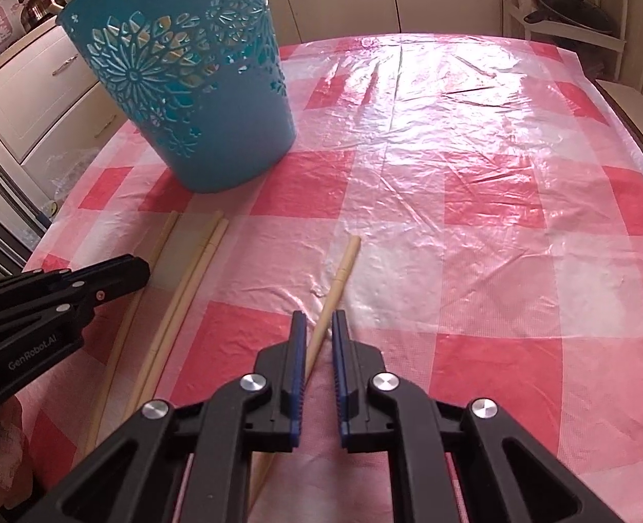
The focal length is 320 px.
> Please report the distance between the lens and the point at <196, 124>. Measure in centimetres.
Maybe 15.3 cm.
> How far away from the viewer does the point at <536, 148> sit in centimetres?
I'd say 15.4 cm.
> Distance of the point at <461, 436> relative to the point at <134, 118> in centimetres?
21.3 cm
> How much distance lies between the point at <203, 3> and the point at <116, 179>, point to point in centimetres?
I get 21.4 cm.
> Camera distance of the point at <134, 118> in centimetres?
Somewhere near 15.0 cm.
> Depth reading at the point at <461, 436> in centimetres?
Estimated at 6.6 cm.
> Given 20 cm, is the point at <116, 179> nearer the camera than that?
no
